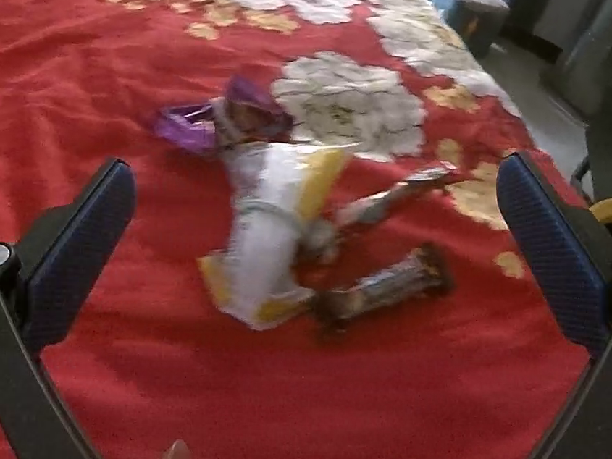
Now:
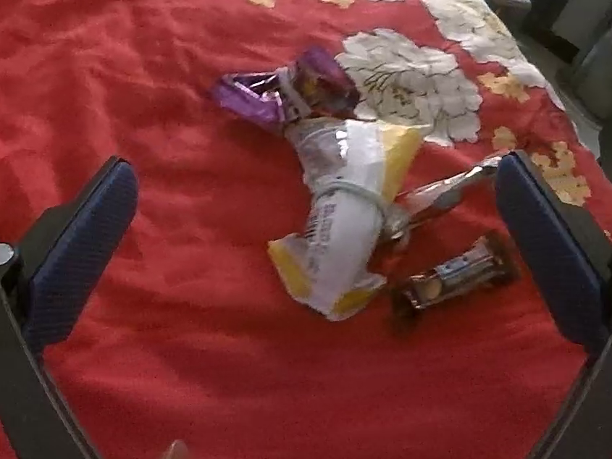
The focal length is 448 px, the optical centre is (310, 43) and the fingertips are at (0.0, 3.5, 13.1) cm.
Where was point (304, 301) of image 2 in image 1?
[229, 312]
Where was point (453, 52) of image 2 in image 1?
[397, 68]
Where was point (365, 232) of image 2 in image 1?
[280, 247]
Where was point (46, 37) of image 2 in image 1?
[5, 80]
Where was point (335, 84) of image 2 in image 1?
[264, 110]
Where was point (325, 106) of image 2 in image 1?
[259, 131]
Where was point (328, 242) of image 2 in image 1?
[242, 257]
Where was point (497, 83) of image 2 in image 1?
[443, 96]
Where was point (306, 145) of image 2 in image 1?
[235, 169]
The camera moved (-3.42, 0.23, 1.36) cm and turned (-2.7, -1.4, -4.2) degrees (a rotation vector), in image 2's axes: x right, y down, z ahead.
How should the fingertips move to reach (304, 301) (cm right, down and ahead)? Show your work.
Match in image 1: (229, 312)
Lens distortion: too large to triangulate
Depth by eye ≈ 14.8 cm
Right of the camera ≈ -0.2 cm
Down from the camera ≈ 9.7 cm
Offset = (right, down, depth) - fingertips = (-0.2, 9.7, 14.8) - (0.0, 3.5, 13.1) = (-0.2, 6.2, 1.7) cm
Between the fingers? no
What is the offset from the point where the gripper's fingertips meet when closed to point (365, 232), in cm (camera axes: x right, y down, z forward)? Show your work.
Match in image 1: (280, 247)
Lens distortion: too large to triangulate
Depth by eye ≈ 15.5 cm
Right of the camera ≈ 2.0 cm
Down from the camera ≈ 7.0 cm
Offset = (right, down, depth) - fingertips = (2.0, 7.0, 15.5) - (0.0, 3.5, 13.1) = (2.0, 3.5, 2.4) cm
Between the fingers? no
